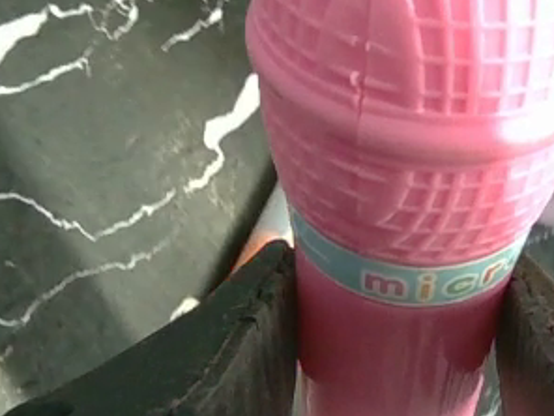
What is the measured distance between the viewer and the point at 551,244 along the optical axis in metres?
0.375

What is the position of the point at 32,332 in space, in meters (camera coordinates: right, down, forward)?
(-0.066, 0.034, 0.242)

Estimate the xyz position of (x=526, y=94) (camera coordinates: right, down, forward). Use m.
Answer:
(0.026, -0.012, 0.082)

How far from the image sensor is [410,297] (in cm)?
10.9

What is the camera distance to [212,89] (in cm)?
27.0

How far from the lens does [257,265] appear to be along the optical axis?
136 mm

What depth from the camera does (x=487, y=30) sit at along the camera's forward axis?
3.03 inches

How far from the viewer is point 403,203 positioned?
0.093 m

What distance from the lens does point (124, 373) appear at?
92 millimetres

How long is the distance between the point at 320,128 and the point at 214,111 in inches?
7.25

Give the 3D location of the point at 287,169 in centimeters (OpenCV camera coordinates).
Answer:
(0.2, -0.5, 10.3)

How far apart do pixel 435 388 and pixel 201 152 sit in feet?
0.512

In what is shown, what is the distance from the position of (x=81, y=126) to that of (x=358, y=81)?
176 mm

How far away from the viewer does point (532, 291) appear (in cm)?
11.4

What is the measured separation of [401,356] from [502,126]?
48 mm

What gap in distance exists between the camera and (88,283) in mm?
250

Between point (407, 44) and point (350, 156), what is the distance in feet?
0.053
